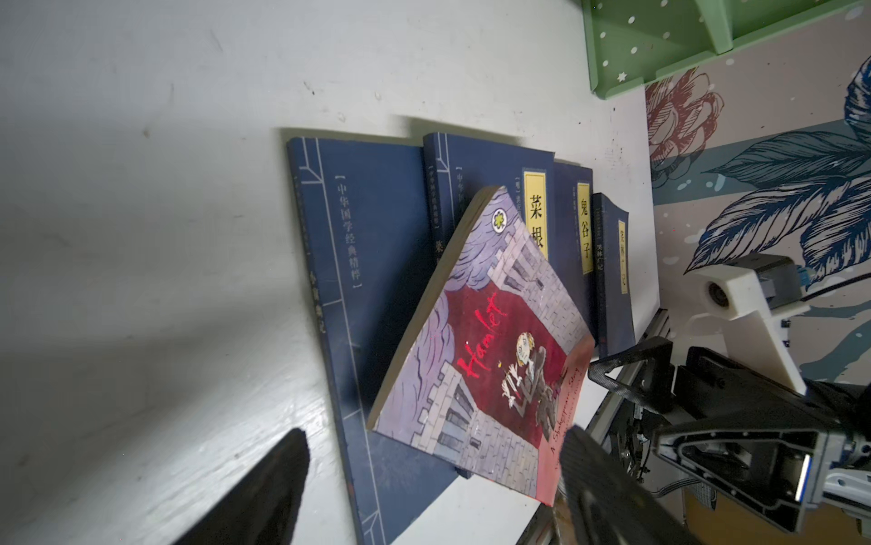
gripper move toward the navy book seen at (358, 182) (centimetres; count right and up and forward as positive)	(-3.4, +5.6, +8.4)
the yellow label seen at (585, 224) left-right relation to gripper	right
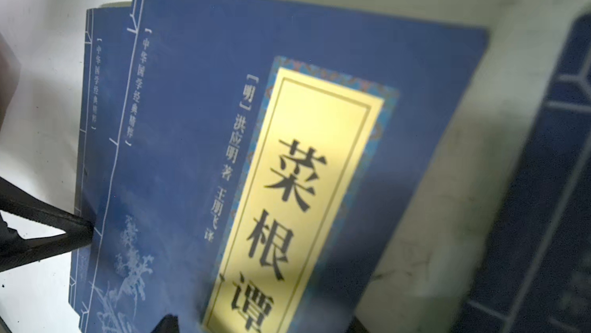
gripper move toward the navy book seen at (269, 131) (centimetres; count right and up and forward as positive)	(+0.4, +6.2, +1.6)
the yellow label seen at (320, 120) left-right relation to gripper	right
